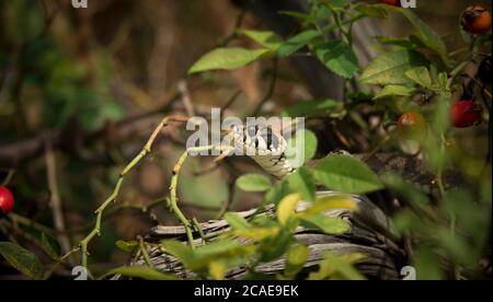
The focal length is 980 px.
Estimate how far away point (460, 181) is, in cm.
53.2
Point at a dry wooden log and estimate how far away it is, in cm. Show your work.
Pixel: (353, 241)
Opposite edges: (116, 276), (394, 239)
Apparent size = √((394 - 116)² + (276 - 239)²) = 280 px
True size ≈ 14.6 cm
Distance from the camera = focal length × true size / apparent size = 980 × 14.6 / 280 = 51.1 cm
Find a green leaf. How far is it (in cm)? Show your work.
Pixel: (228, 58)
Opposite edges: (188, 69), (271, 50)
Apparent size = √((271 - 188)² + (69 - 50)²) = 85 px
True size ≈ 4.9 cm
Distance from the camera = focal length × true size / apparent size = 980 × 4.9 / 85 = 56.5 cm
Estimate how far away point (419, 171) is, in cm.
54.0
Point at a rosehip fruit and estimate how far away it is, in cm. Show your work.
Pixel: (465, 114)
Opposite edges: (451, 117), (480, 109)
Apparent size = √((480 - 451)² + (117 - 109)²) = 30 px
True size ≈ 1.5 cm
Distance from the camera = focal length × true size / apparent size = 980 × 1.5 / 30 = 49.0 cm
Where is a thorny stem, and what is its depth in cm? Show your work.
Pixel: (118, 187)
Opposite edges: (61, 260), (169, 116)
Apparent size = √((169 - 61)² + (260 - 116)²) = 180 px
True size ≈ 8.9 cm
Distance from the camera = focal length × true size / apparent size = 980 × 8.9 / 180 = 48.5 cm
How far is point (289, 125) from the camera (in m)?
0.577
